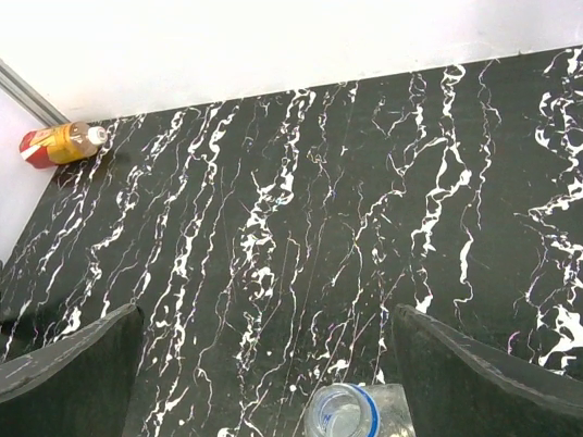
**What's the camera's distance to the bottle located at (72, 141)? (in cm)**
Around 76.0 cm.

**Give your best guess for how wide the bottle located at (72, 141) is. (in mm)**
Around 67 mm.

